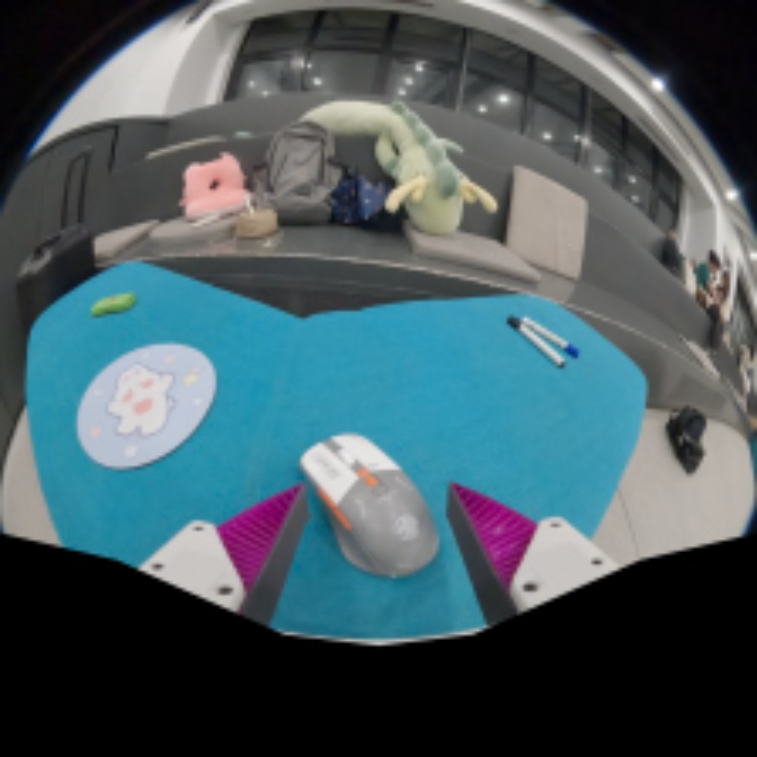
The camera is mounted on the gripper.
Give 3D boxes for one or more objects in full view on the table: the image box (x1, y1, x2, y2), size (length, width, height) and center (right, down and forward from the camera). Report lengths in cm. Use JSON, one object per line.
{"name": "gray computer mouse", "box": [301, 433, 439, 578], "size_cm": [11.8, 5.9, 4.0], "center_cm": [-0.8, 9.1, 19.8]}

